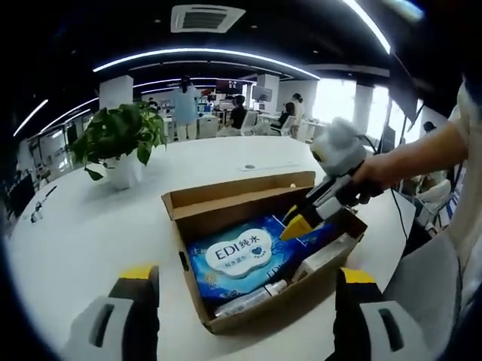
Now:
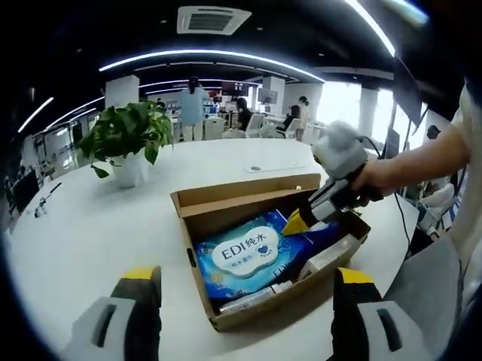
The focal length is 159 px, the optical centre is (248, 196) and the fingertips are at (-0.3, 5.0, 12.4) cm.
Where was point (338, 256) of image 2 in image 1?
[334, 256]
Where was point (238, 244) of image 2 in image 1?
[231, 244]
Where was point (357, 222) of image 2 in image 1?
[353, 221]
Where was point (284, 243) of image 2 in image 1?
[277, 245]
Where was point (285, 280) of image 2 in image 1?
[278, 280]
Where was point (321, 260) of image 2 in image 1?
[317, 261]
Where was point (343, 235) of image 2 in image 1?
[340, 234]
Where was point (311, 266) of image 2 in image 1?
[307, 267]
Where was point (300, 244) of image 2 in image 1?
[294, 245]
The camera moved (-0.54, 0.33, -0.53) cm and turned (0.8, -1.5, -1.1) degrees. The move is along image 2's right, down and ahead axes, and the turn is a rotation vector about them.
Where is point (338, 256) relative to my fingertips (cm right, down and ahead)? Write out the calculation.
Same point in image 1: (334, 256)
Lens distortion: too large to triangulate
Depth by eye ≈ 19.5 cm
Right of the camera ≈ 13.3 cm
Down from the camera ≈ 8.9 cm
From the fingertips = (right, down, depth) - fingertips = (13.3, 8.9, 19.5) - (-0.3, 5.0, 12.4) = (13.6, 3.9, 7.1) cm
Between the fingers? no
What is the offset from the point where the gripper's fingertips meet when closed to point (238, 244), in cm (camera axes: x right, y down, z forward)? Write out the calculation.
Same point in image 1: (231, 244)
Lens distortion: small
With the camera's turn undone = (231, 244) rotated by (-0.8, 1.5, 1.1) degrees = (234, 246)
Shift in x = 234 - 238 = -4 px, too small to triangulate
Depth by eye ≈ 25.3 cm
Right of the camera ≈ -1.7 cm
Down from the camera ≈ 7.8 cm
From the fingertips = (right, down, depth) - fingertips = (-1.7, 7.8, 25.3) - (-0.3, 5.0, 12.4) = (-1.4, 2.8, 12.9) cm
Between the fingers? no
